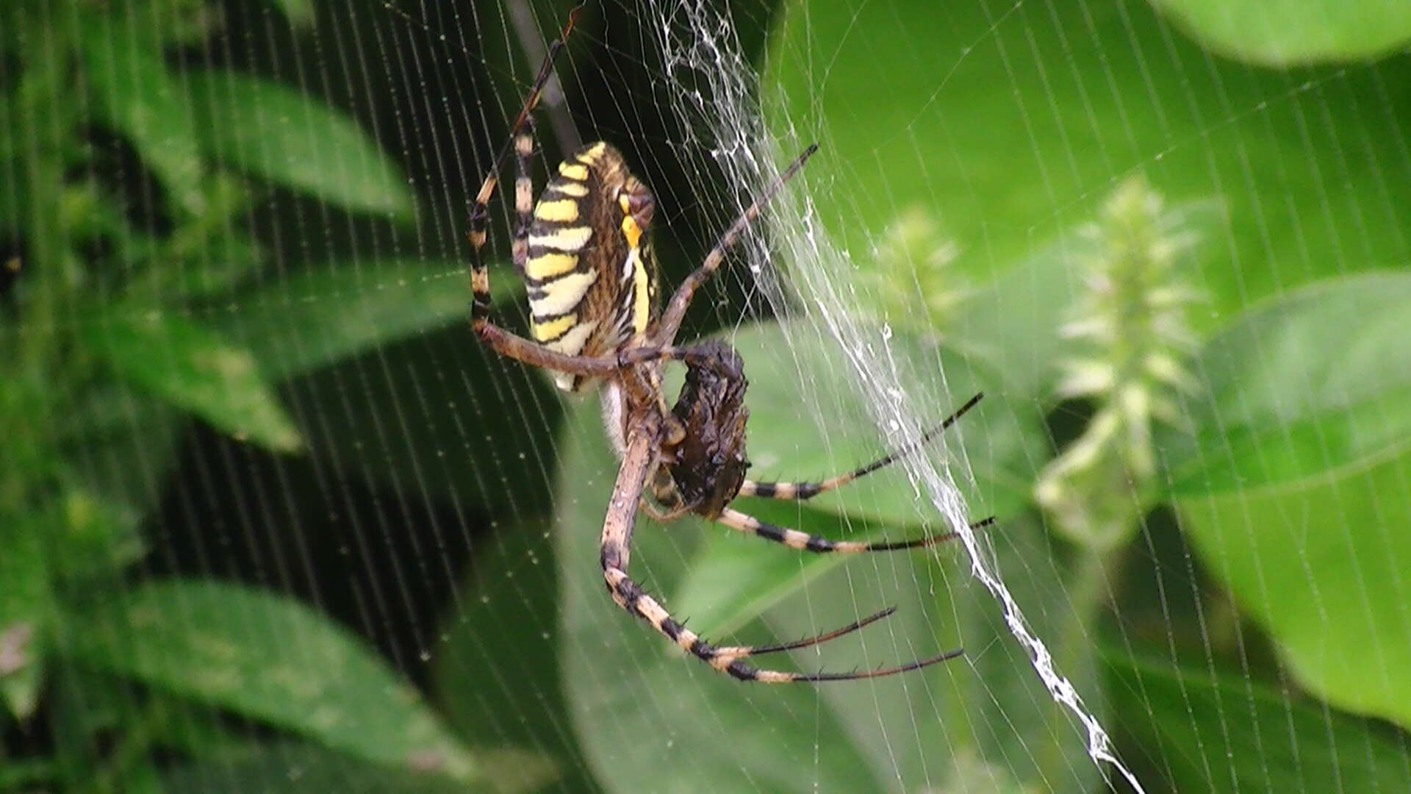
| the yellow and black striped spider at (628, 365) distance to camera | 0.123 m. |
